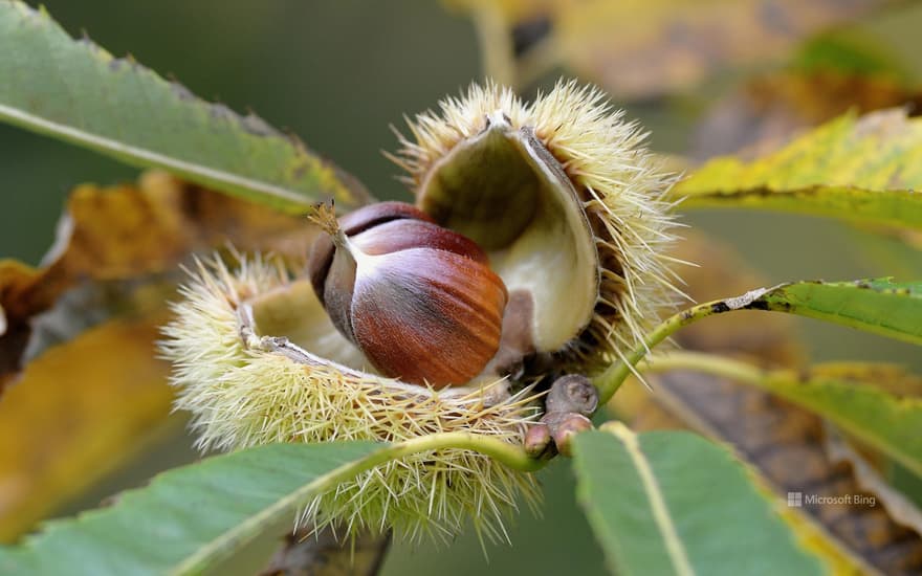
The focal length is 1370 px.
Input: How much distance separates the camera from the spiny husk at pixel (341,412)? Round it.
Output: around 19 centimetres
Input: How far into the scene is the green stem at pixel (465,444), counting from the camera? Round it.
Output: around 18 centimetres
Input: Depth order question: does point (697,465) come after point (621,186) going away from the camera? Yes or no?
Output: no
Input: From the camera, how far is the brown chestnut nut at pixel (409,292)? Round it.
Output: around 19 centimetres
